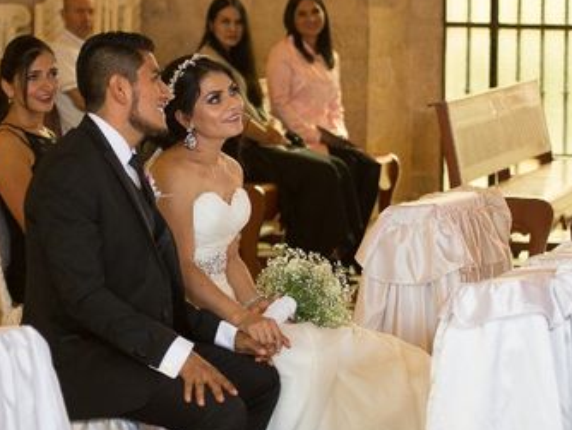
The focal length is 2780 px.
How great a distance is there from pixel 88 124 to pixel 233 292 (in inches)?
51.7

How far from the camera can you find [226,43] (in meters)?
13.6

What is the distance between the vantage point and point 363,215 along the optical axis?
1392 centimetres

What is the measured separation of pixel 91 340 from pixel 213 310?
90 centimetres

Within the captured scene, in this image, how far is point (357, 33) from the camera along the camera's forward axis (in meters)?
16.0

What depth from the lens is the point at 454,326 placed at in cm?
591

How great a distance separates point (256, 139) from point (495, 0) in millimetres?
3889

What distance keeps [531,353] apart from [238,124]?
1911 millimetres

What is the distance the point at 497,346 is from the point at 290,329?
145 cm

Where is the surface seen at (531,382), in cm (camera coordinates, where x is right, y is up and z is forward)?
(52, -36, 594)

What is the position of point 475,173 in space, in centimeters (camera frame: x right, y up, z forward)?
(90, 20, 1322)

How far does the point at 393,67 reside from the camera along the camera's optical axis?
1656cm

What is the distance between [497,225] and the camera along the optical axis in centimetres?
866

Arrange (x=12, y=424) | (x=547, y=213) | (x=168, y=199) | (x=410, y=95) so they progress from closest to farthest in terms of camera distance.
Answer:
(x=12, y=424) → (x=168, y=199) → (x=547, y=213) → (x=410, y=95)

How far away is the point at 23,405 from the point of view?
17.8 ft

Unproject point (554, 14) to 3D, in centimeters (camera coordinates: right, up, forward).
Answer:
(164, 122, 1696)

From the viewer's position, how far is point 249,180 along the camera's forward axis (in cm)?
1359

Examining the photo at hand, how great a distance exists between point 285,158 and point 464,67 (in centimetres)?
384

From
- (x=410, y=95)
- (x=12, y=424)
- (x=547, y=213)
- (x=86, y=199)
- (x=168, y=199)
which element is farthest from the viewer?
(x=410, y=95)

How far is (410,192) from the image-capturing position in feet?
55.1

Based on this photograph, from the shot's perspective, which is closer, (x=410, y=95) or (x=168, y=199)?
(x=168, y=199)

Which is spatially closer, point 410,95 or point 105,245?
point 105,245

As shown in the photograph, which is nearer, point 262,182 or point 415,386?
point 415,386
